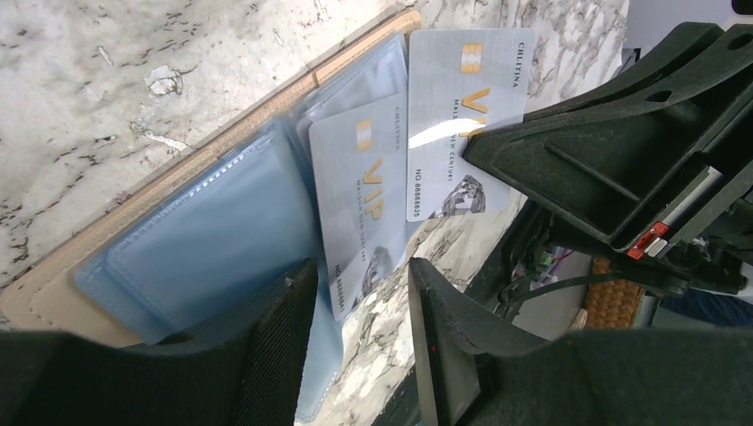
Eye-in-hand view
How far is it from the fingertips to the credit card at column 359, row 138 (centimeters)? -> 4.9
